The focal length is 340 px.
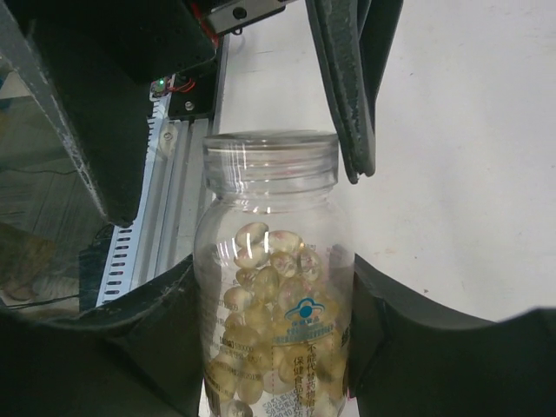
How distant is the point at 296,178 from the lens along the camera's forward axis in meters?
0.09

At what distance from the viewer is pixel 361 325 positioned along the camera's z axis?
0.326ft

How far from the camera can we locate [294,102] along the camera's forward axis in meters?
0.48

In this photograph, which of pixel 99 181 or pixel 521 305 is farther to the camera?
pixel 521 305

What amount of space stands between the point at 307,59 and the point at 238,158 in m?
0.48

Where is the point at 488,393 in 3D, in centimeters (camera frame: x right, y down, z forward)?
(2.9, 2.5, 4.6)

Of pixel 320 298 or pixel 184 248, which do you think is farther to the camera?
pixel 184 248

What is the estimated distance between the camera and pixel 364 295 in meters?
0.10

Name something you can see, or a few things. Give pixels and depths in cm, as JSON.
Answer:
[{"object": "bottle", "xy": [274, 217], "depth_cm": 8.8}]

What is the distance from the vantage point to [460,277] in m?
0.34

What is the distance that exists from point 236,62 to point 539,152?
0.43 m

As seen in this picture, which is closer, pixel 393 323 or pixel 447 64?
pixel 393 323

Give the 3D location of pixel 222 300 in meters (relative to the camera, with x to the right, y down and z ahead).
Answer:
(-0.015, 0.024, 0.091)

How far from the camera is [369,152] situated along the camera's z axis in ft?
0.31

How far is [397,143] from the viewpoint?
0.42 meters

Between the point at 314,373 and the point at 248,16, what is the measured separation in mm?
141

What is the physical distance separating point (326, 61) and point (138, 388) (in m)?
0.09

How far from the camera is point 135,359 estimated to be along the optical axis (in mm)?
64
